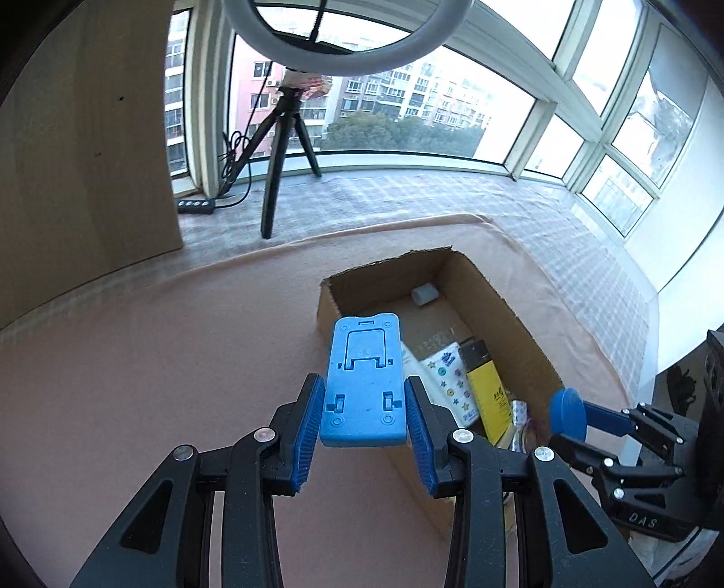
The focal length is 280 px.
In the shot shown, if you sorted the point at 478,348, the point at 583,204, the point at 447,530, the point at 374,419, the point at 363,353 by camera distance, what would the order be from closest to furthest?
the point at 374,419 → the point at 363,353 → the point at 447,530 → the point at 478,348 → the point at 583,204

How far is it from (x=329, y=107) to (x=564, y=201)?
1002 millimetres

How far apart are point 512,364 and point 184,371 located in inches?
12.36

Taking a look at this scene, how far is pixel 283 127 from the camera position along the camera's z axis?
0.875ft

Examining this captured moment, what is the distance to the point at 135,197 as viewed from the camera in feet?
0.679

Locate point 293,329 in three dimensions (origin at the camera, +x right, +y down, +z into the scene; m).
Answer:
(-0.065, 0.020, 0.247)

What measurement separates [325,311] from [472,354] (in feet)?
0.428

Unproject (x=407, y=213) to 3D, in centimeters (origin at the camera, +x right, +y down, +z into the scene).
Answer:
(6.4, -14.6, 41.7)

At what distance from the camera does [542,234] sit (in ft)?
1.792

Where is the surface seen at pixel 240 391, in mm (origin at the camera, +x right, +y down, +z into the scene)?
(-97, 66, 196)

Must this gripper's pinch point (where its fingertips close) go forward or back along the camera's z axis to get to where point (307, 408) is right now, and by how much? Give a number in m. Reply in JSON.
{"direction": "back", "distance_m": 0.037}

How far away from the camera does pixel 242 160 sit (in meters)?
0.318

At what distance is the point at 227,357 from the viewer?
0.210m

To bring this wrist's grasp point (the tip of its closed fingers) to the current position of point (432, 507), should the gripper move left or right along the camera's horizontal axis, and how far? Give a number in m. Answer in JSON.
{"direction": "right", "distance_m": 0.047}

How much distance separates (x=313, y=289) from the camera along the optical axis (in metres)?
0.282

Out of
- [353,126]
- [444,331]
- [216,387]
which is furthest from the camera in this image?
[353,126]

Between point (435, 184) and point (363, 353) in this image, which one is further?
point (435, 184)

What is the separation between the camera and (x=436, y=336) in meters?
0.278

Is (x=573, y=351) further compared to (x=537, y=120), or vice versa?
(x=537, y=120)

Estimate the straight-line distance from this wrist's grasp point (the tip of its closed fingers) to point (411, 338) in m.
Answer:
0.145

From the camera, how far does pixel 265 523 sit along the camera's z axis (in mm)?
45

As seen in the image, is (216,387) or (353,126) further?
(353,126)

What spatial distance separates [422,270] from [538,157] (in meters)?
0.974

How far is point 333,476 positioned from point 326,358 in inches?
4.01

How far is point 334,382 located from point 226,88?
1.286 ft

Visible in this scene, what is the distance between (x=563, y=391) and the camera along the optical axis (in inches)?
5.38

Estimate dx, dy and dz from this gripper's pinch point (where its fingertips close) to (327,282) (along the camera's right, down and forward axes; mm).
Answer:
(-29, -54, 83)
